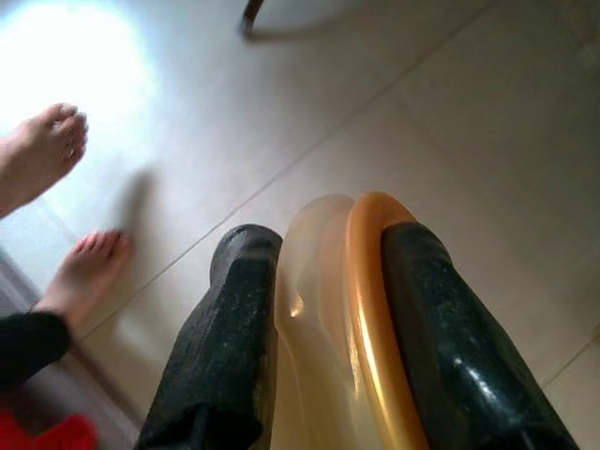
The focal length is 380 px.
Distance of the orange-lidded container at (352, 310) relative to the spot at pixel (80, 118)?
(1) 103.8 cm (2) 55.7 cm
(2)
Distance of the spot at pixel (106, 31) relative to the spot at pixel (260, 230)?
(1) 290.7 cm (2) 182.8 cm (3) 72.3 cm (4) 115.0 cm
(3)
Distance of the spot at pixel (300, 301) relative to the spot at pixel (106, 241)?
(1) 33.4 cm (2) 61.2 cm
(2)
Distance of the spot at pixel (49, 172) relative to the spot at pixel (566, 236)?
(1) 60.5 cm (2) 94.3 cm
(2)
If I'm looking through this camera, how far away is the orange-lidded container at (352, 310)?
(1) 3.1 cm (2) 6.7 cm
(2)
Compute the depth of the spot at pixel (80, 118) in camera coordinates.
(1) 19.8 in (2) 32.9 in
(1)
